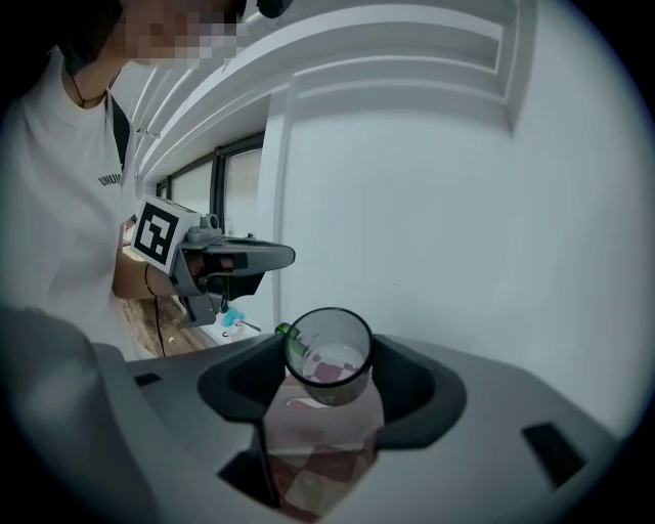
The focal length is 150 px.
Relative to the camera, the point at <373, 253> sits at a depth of 0.553 m.
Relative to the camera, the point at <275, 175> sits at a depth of 0.585 m.
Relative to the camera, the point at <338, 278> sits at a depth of 0.627 m.
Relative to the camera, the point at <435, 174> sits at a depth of 0.412 m.
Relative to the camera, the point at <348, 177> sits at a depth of 0.526 m.
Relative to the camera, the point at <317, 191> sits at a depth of 0.584 m.
